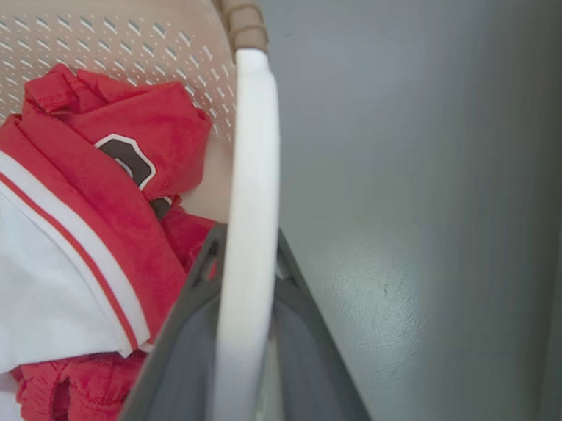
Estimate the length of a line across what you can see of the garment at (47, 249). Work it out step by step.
Real span ≈ 14.8 cm
Edges: (29, 362), (75, 77)
Span in the image = √((75 - 29)² + (362 - 77)²) = 289 px
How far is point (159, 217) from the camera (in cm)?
20.2
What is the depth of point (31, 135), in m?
0.189
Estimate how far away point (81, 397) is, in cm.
16.2
